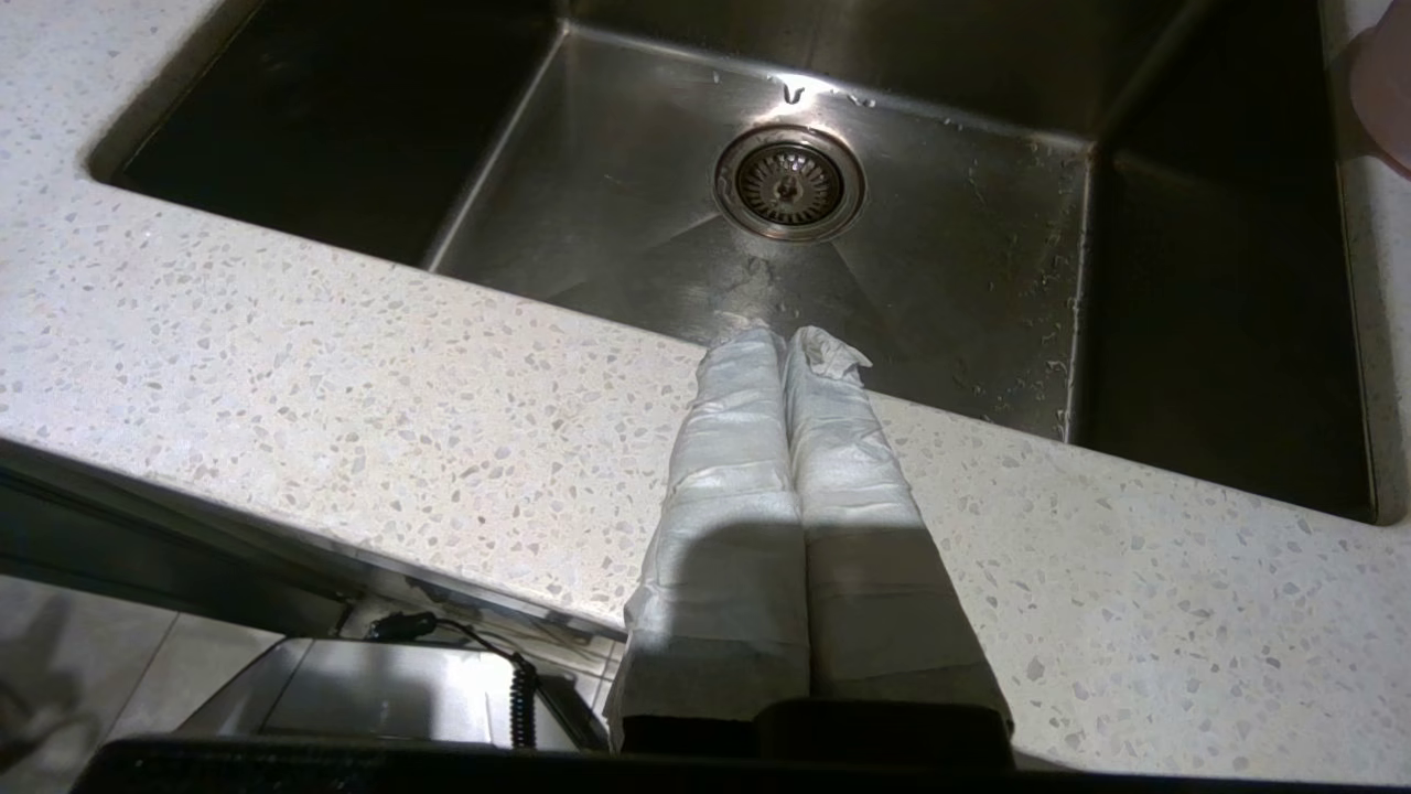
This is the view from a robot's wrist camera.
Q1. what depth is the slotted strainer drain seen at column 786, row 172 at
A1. It's roughly 57.6 centimetres from the lens.

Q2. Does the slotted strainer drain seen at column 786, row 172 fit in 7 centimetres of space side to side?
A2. no

